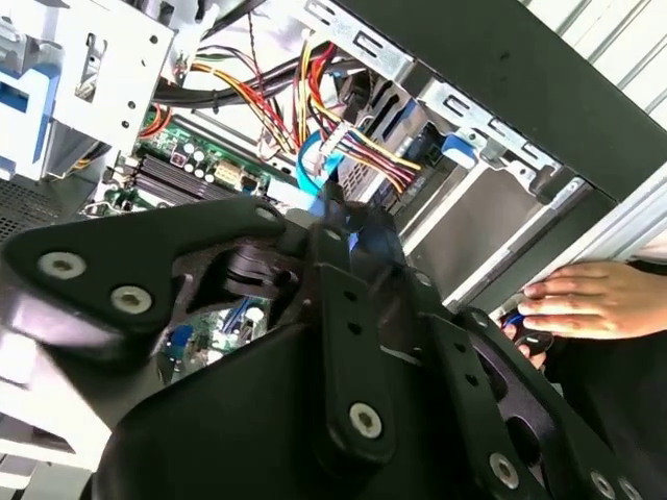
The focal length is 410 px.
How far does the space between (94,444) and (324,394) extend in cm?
3.7

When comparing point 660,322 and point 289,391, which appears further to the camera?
point 660,322

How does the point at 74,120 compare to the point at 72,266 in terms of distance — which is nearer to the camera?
the point at 72,266

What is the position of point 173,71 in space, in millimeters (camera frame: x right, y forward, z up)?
(-103, 267, 115)

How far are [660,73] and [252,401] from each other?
1.425 ft

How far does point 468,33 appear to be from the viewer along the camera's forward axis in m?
0.16

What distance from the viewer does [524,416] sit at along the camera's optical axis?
97 millimetres

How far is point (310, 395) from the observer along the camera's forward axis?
2.85 inches

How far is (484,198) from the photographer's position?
0.30 metres

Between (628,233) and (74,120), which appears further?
(628,233)

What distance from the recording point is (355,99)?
0.971ft

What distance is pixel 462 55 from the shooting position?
162mm

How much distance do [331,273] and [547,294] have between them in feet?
1.45

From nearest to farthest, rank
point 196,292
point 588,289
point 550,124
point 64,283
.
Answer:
point 64,283
point 196,292
point 550,124
point 588,289

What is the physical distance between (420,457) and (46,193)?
1.220 feet

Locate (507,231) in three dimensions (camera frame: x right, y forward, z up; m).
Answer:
(0.108, 0.253, 0.010)

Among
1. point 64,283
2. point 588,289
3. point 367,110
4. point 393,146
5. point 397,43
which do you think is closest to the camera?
point 64,283

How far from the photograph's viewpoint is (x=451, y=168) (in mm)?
215

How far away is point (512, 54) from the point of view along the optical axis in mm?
162

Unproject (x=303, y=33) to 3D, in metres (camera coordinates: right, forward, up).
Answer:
(-0.021, 0.306, 0.160)

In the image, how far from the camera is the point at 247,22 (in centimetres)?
30.1

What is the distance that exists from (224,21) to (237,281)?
0.27 m

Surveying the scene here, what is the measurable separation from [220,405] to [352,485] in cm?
2.3
